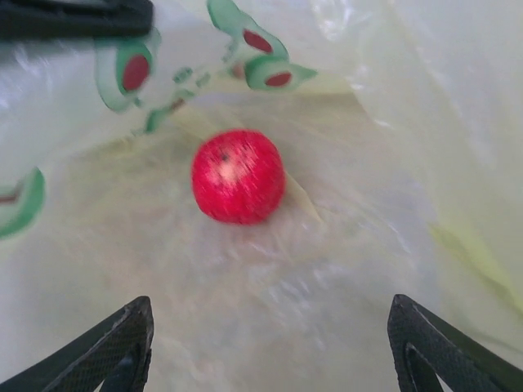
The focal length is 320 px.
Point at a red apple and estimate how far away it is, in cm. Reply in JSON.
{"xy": [239, 175], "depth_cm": 19.1}
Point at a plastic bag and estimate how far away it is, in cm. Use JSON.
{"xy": [274, 305], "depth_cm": 19.7}
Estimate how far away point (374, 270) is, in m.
0.199
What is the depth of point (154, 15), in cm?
13.2
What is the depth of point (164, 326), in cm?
20.1
